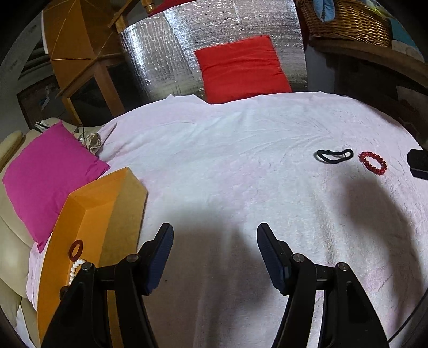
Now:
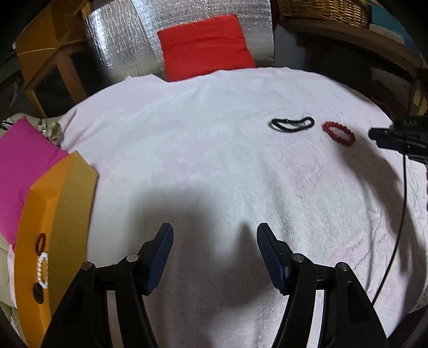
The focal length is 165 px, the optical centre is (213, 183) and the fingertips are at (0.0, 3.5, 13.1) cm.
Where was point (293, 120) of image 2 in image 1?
[335, 152]
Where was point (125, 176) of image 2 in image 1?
[178, 197]
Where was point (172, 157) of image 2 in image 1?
[226, 182]
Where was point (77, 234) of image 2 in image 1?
[127, 250]
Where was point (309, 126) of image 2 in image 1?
[348, 157]
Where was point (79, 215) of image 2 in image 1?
[130, 231]
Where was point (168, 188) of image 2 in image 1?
[225, 212]
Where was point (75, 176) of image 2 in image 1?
[127, 192]
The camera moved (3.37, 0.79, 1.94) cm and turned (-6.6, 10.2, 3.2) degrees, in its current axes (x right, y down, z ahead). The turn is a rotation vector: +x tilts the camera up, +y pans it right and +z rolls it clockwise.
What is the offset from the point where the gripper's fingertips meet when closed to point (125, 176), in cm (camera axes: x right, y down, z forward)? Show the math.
In image 1: (178, 197)
Lens distortion: too large to triangulate
Estimated depth ≈ 22.5 cm
Right of the camera ≈ -13.4 cm
Down from the camera ≈ -1.1 cm
From the fingertips = (right, down, depth) − fingertips = (-13.4, -1.1, 22.5) − (0.0, 3.5, 13.1) = (-13.4, -4.6, 9.4) cm
Between the fingers? no
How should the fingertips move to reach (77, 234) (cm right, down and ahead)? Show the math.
In image 1: (127, 250)
Lens distortion: too large to triangulate
Estimated depth ≈ 14.9 cm
Right of the camera ≈ -17.5 cm
Down from the camera ≈ 6.5 cm
From the fingertips = (right, down, depth) − fingertips = (-17.5, 6.5, 14.9) − (0.0, 3.5, 13.1) = (-17.5, 3.0, 1.8) cm
Between the fingers? no
